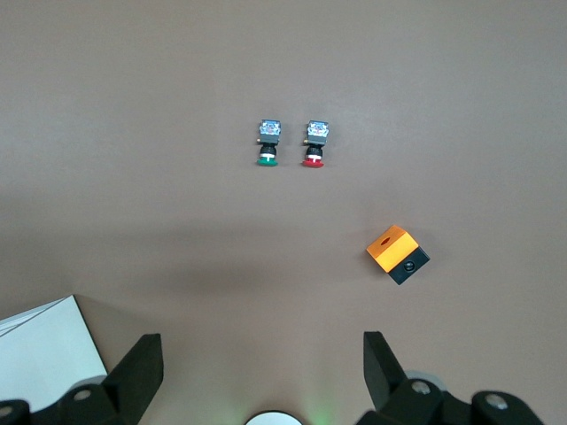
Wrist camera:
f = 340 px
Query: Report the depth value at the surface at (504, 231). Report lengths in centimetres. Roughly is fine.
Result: 65 centimetres
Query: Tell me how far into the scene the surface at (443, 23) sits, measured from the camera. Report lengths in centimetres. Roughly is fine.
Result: 60 centimetres
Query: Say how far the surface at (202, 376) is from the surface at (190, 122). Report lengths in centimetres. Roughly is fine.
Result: 51 centimetres
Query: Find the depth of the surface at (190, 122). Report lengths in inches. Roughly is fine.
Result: 25 inches
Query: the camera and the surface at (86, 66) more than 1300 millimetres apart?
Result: no
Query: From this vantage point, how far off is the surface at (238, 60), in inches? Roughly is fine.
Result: 24 inches
